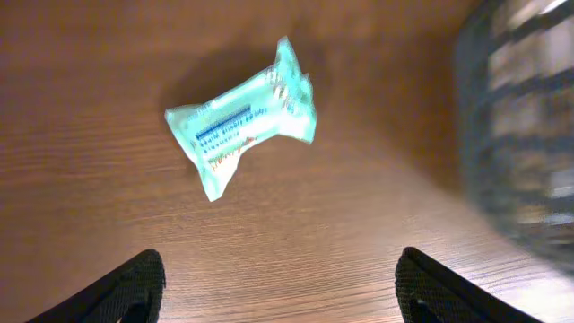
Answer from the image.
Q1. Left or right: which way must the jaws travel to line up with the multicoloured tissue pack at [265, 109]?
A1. Left

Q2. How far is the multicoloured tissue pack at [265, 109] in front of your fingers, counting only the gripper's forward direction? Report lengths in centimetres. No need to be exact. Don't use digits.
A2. Sixteen centimetres

